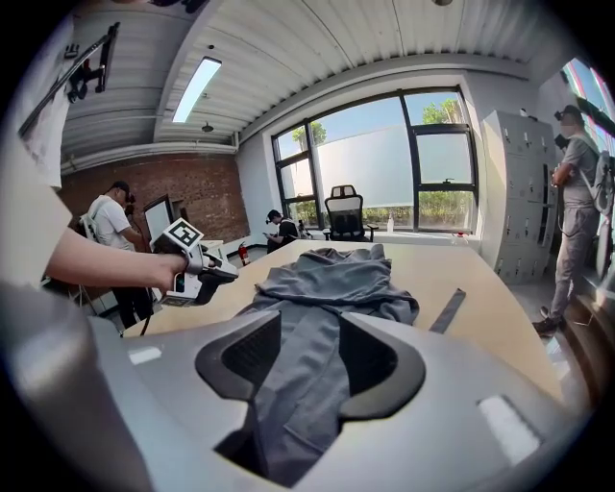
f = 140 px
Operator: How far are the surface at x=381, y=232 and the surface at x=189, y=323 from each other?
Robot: 237.0 centimetres
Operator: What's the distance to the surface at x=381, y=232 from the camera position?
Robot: 214.1 centimetres
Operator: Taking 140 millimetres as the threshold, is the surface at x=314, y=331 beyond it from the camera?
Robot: yep
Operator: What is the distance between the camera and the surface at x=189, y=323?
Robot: 31.3 centimetres
